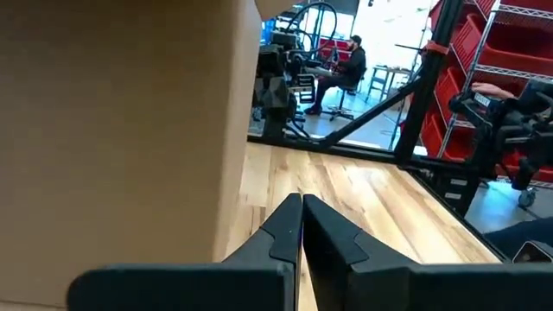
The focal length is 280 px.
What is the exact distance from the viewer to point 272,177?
526mm

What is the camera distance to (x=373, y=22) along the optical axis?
328.4 cm

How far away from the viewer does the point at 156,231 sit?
0.200m

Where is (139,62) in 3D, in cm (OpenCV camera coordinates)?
(-8.2, -5.6, 16.3)

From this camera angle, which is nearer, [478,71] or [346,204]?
[346,204]

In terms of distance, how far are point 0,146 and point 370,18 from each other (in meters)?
3.728

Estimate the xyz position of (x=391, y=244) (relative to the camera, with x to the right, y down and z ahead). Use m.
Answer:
(0.158, 0.121, 0.390)

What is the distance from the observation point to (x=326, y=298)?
0.075 meters

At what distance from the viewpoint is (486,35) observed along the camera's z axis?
6.175 feet

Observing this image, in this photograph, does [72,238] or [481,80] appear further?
[481,80]

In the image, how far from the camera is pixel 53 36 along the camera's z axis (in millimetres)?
152

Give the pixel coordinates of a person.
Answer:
(345, 67)

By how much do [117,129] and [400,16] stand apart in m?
3.809

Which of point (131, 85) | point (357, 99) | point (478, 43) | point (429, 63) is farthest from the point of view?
point (357, 99)

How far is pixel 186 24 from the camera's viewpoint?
6.27 inches

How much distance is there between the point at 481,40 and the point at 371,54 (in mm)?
1613

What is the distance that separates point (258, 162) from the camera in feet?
1.890

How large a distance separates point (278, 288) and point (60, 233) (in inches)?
8.86
